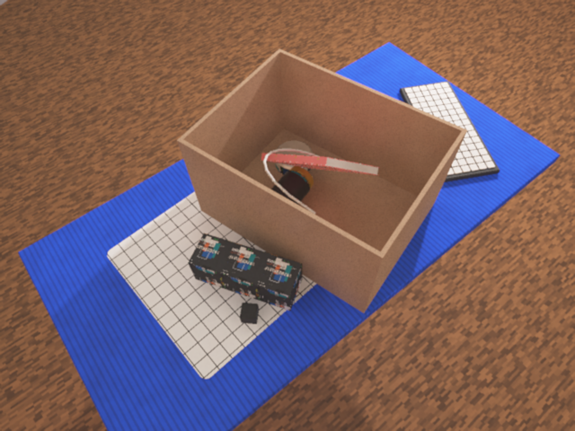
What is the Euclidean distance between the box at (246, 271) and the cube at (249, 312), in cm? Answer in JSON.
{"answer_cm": 7.4}

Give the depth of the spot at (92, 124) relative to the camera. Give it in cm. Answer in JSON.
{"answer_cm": 215.3}

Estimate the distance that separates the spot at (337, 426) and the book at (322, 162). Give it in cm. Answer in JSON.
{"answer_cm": 101.5}

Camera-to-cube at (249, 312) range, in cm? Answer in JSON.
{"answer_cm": 77.9}

